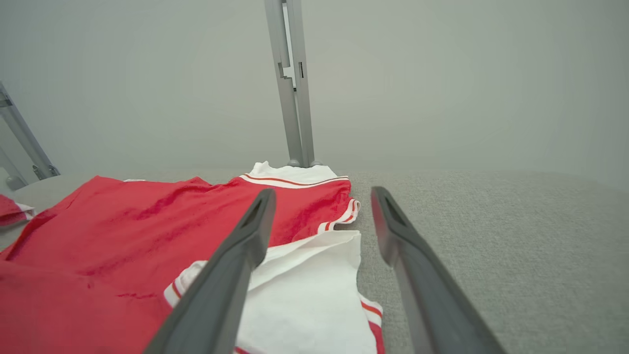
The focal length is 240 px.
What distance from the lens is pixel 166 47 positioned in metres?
0.616

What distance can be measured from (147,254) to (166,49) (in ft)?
1.978

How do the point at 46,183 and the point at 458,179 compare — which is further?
the point at 46,183

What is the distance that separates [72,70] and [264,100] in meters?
0.604

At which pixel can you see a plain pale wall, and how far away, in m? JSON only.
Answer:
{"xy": [442, 73], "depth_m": 0.533}

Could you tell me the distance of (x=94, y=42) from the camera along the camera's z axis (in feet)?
2.095

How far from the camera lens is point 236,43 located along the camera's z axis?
22.98 inches

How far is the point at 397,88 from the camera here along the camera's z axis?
564 millimetres

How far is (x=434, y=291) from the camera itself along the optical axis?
63 millimetres

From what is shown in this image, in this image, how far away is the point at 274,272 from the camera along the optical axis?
17.3 centimetres

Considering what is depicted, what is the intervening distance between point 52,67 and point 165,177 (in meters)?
0.697

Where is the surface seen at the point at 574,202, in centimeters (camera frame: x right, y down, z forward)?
(31.0, 3.1, 27.7)

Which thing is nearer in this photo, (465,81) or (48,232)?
(48,232)

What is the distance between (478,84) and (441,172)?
1.001 feet

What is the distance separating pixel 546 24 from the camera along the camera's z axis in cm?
45.5

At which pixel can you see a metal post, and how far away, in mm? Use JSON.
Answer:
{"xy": [293, 83], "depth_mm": 608}

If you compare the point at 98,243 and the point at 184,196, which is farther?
the point at 184,196

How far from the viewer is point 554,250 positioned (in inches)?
8.53

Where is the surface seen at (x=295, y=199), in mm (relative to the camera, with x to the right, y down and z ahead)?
(-23, 29, 292)
